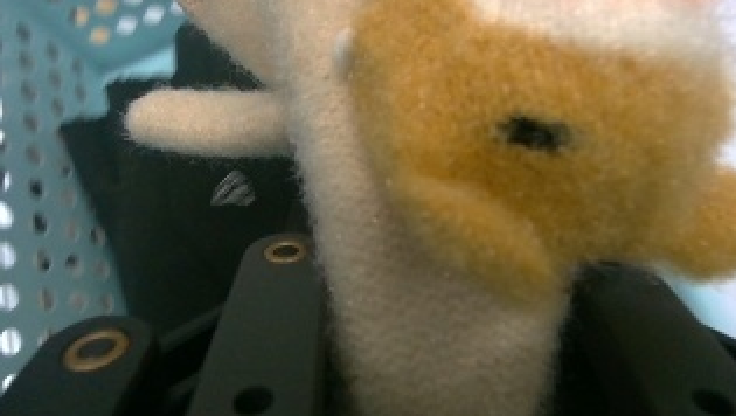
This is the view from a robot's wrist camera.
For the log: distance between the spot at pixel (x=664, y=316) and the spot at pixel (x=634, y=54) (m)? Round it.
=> 0.04
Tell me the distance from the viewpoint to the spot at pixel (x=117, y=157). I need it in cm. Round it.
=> 22
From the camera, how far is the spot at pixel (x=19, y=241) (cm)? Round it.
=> 19
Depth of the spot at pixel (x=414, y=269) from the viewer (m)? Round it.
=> 0.07
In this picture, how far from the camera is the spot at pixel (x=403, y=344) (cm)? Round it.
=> 7
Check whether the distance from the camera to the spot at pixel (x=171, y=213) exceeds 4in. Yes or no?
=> yes
